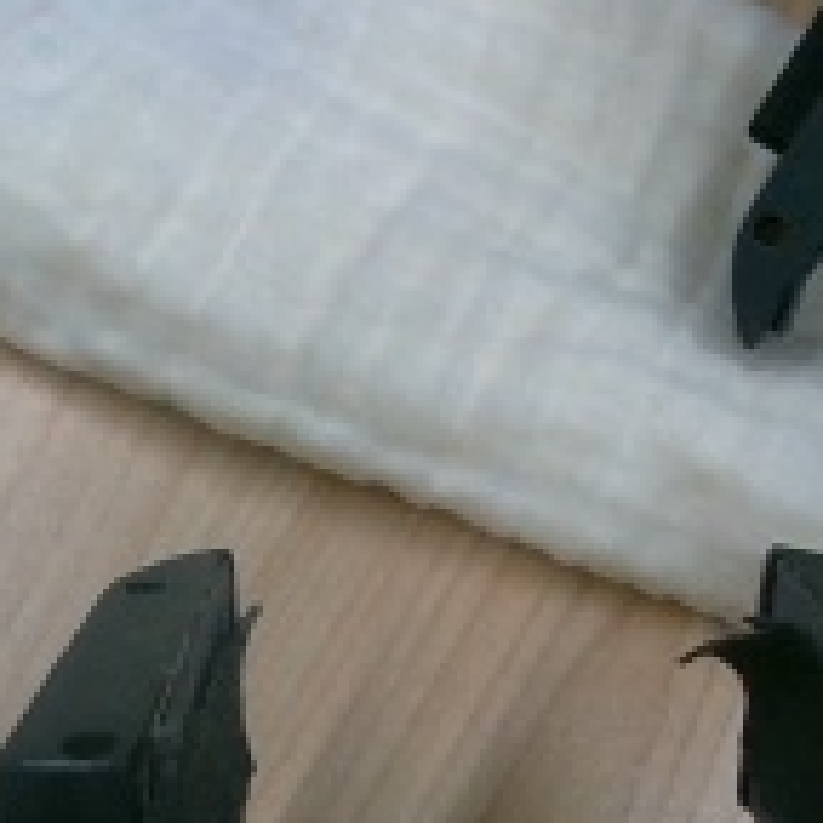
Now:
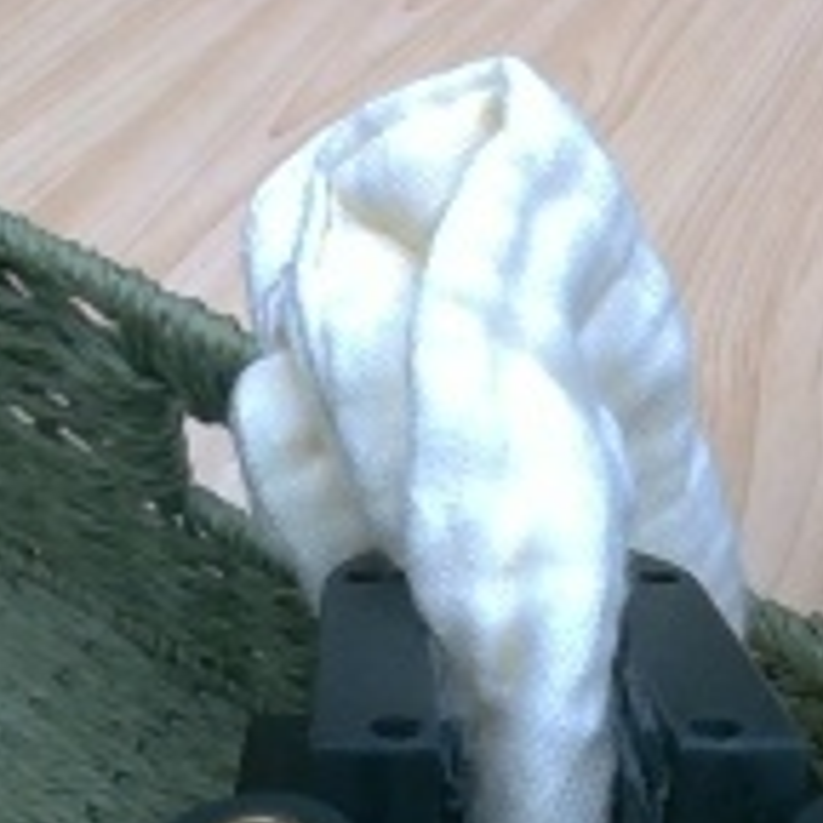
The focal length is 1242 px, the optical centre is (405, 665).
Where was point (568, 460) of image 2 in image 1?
moved
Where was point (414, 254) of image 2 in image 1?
out of view
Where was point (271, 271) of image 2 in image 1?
out of view
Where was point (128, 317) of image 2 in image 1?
out of view
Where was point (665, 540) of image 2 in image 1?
moved
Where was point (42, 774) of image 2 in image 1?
out of view
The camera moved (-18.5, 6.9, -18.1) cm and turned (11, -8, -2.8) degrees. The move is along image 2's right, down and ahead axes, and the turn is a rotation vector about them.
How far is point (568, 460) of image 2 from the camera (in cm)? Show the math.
Same point in image 1: it moved, so can't triangulate
Depth by eye ≈ 9.8 cm
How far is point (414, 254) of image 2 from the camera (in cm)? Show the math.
Same point in image 1: out of view, so can't triangulate
Depth by eye ≈ 11.2 cm
